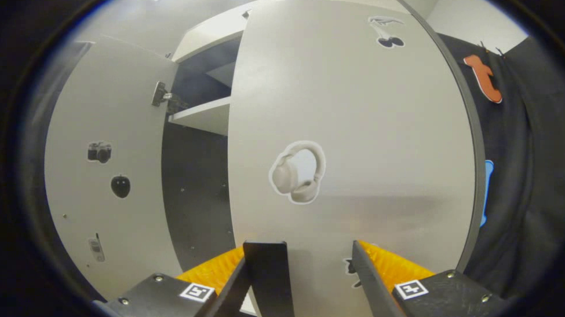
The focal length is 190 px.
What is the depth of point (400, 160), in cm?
14.0
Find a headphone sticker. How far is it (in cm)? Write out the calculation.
Position in the image: (296, 188)
Edge pixels: (273, 163), (322, 178)
Span in the image = sqrt((322 - 273)^2 + (178 - 163)^2) = 51 px
Real span ≈ 4.3 cm
Depth = focal length * real span / span in the image = 190 * 4.3 / 51 = 16.0 cm
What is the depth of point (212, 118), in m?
0.32
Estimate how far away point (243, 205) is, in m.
0.16
